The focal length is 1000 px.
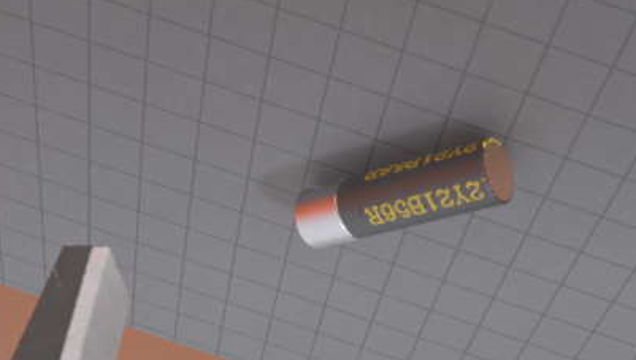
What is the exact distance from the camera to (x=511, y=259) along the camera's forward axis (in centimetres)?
23.8

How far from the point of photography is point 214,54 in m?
0.220

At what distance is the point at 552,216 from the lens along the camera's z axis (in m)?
0.224

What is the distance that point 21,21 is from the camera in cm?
23.0

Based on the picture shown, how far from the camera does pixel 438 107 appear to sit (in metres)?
0.211

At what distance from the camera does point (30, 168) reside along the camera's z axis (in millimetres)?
267

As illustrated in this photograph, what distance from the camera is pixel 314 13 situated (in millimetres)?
203

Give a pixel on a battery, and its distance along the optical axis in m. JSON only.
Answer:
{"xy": [406, 194], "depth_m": 0.214}

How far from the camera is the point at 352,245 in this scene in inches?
9.90
